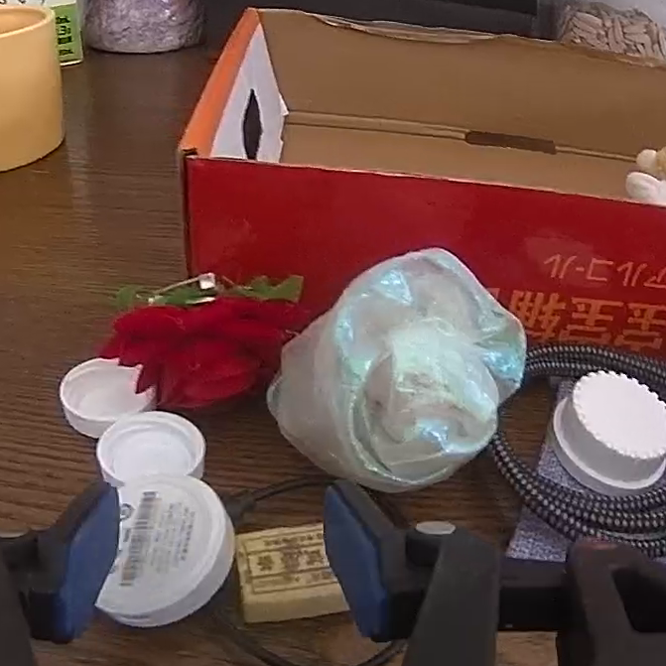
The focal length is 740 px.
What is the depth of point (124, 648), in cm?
16.4
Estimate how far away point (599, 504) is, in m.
0.182
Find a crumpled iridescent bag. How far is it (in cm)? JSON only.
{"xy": [401, 382], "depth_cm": 17.2}
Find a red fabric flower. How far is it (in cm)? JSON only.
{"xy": [202, 342], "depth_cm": 20.7}
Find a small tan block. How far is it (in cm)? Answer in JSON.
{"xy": [289, 571], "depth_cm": 17.0}
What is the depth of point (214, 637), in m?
0.167
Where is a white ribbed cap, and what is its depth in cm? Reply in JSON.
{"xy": [619, 432], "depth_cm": 19.5}
